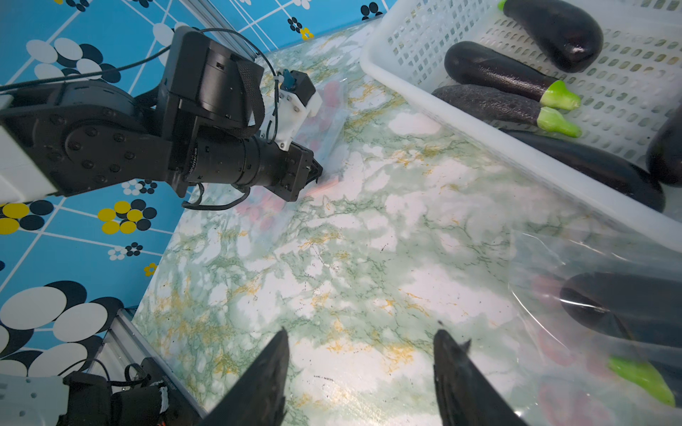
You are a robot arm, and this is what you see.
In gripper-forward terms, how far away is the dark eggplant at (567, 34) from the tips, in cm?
23.6 centimeters

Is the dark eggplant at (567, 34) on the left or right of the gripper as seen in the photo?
right

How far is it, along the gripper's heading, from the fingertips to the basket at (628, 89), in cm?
20.5 centimeters

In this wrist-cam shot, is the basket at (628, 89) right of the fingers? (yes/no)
yes

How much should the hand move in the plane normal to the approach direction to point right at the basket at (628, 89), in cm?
27.6 centimeters to the right / 8.2 centimeters up

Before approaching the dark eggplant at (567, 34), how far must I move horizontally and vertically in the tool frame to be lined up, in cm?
21.8 centimeters to the right / 12.9 centimeters up

